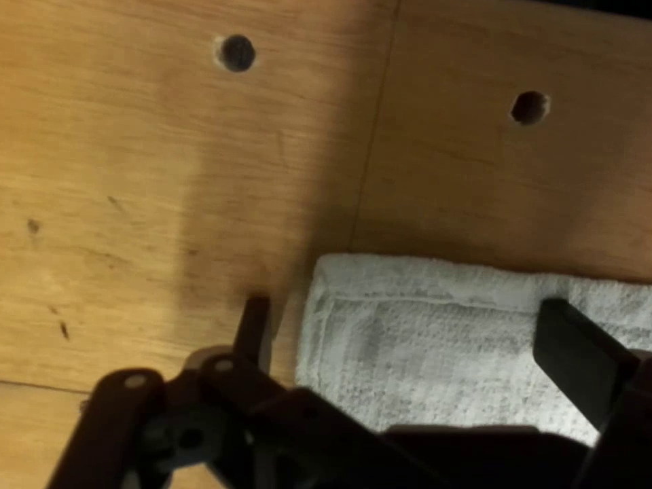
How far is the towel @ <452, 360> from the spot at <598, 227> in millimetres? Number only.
59
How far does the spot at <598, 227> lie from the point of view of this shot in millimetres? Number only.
149
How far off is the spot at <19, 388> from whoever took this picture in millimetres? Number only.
170
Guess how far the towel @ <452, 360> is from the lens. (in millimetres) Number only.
163
